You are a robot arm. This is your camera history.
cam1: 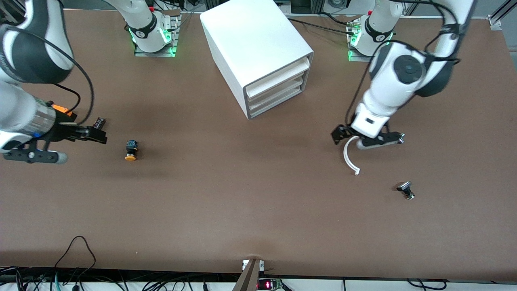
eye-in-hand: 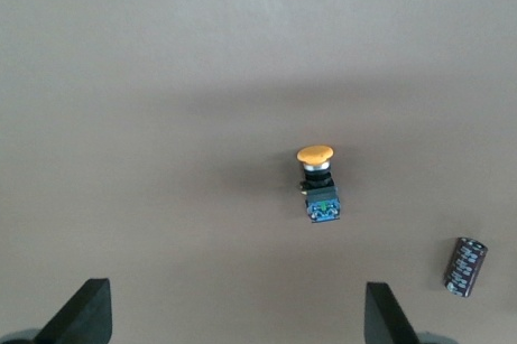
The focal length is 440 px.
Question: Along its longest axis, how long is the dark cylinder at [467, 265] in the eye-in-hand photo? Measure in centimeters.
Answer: ~6.7 centimetres

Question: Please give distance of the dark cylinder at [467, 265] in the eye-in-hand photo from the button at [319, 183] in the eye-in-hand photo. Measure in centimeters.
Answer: ~19.4 centimetres

